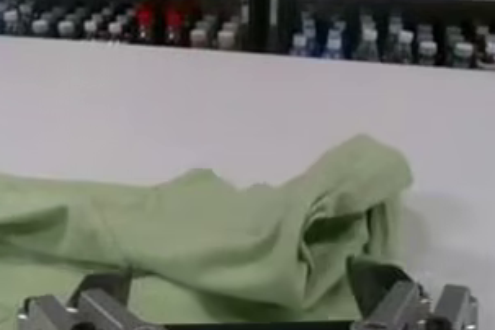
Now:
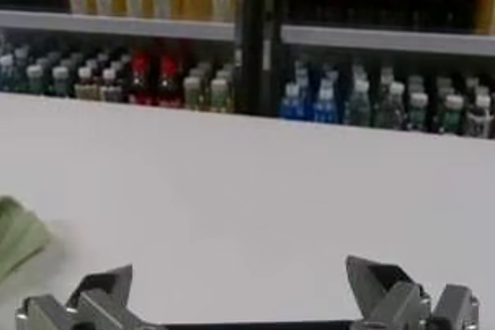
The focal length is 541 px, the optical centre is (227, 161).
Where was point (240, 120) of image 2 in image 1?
[245, 57]
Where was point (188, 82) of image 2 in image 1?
[194, 34]
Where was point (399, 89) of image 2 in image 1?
[408, 37]
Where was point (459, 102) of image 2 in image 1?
[469, 49]
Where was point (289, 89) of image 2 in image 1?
[297, 39]
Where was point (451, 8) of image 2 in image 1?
out of view
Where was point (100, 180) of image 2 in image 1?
[116, 114]
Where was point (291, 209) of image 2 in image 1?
[306, 137]
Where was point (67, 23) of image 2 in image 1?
out of view
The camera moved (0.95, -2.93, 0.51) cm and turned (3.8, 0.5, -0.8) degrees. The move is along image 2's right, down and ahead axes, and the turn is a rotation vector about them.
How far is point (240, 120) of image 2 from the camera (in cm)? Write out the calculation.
Same point in image 1: (245, 57)
Lens distortion: small
Corrected for the turn = (245, 57) rotated by (-3.8, -0.5, 0.8) degrees = (241, 94)
Disparity in y = 94 − 120 = -26 px
Pixels from centre = 94 − 161 = -67 px
Depth = (focal length × move down − pixels from centre × move ahead) / disparity = (541 × (-2.93) − (-67) × 0.51) / (-26) = (-1585.13 − (-34.17)) / (-26) = -1550.96 / (-26) = 59.7 cm
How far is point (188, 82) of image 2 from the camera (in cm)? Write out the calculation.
Same point in image 1: (194, 34)
Lens distortion: small
Corrected for the turn = (194, 34) rotated by (-3.8, -0.5, 0.8) degrees = (191, 71)
Disparity in y = 71 − 82 = -11 px
Pixels from centre = 71 − 161 = -90 px
Depth = (focal length × move down − pixels from centre × move ahead) / disparity = (541 × (-2.93) − (-90) × 0.51) / (-11) = (-1585.13 − (-45.9)) / (-11) = -1539.23 / (-11) = 139.9 cm
